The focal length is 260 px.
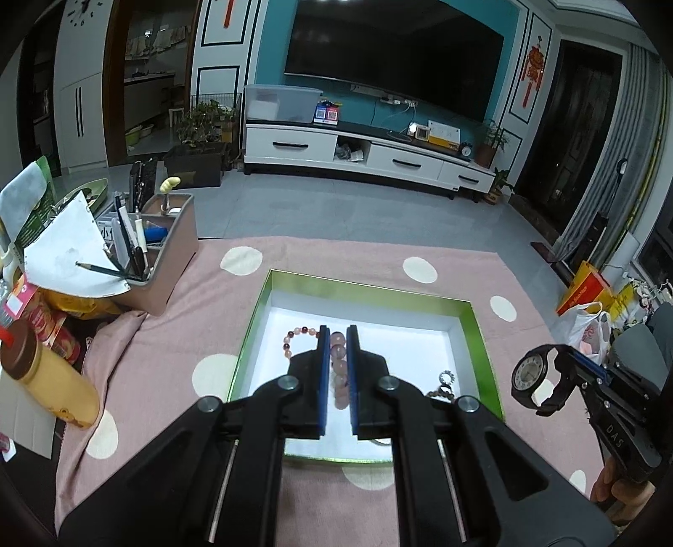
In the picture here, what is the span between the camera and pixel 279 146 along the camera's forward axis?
5.049 ft

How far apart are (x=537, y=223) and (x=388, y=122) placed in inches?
72.47

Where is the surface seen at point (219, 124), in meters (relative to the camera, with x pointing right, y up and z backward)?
(-0.812, 0.984, -1.463)

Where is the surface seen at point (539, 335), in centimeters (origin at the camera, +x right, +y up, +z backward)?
(42.3, -14.3, -40.1)

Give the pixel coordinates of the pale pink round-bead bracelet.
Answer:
(338, 366)

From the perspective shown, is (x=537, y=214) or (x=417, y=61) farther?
(x=537, y=214)

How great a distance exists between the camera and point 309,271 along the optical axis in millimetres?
425

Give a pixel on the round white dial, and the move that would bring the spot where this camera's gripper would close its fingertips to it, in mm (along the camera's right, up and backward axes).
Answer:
[530,373], offset (139, -42, -3)

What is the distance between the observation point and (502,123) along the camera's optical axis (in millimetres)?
1801

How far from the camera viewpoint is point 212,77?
1335 millimetres

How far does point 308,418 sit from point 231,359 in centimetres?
25.9

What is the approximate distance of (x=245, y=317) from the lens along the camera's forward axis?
1.094 ft

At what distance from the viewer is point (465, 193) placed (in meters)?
2.161

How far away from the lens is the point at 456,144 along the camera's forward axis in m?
1.904

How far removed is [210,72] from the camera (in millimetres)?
1305

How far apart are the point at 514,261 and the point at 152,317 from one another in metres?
1.957

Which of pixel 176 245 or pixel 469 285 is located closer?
pixel 176 245

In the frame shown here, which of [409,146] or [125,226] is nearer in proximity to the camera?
[125,226]

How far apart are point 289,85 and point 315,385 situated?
6.592 feet

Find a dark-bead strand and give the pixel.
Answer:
[440,394]
